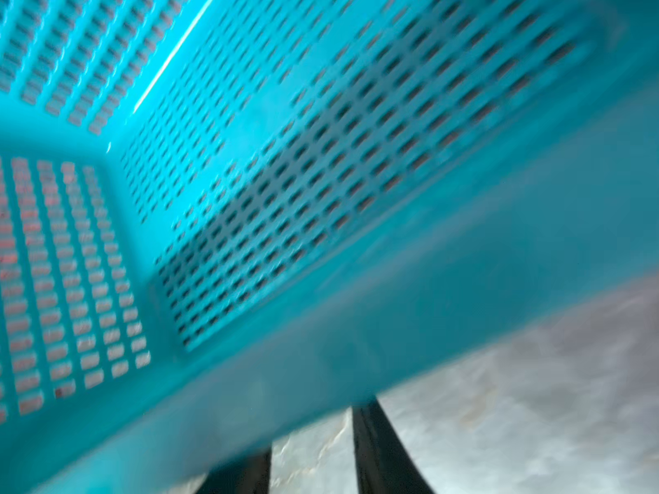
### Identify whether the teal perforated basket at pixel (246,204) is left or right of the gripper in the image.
left

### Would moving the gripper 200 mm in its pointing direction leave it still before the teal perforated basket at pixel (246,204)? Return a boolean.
false

